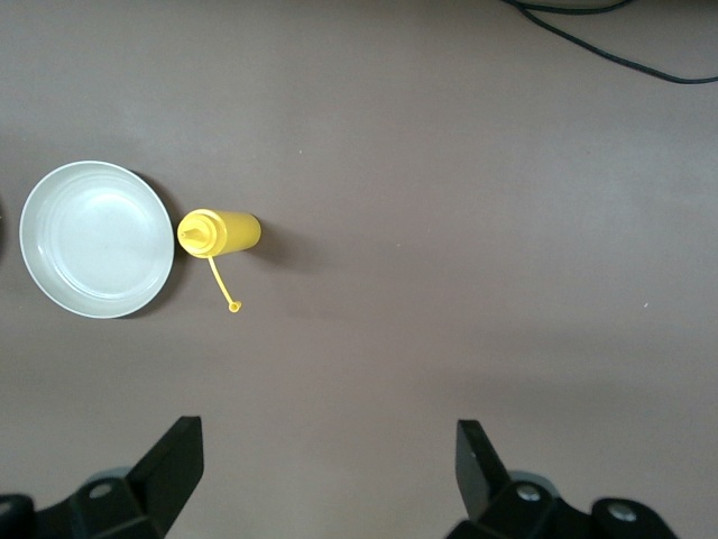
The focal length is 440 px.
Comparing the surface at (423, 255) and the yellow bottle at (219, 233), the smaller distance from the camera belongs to the yellow bottle at (219, 233).
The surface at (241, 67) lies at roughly 53.7 cm from the camera.
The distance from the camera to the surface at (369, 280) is 56.2 cm.
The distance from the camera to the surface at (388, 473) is 59.5 cm.
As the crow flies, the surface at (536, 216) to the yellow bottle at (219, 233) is 37.8 cm.
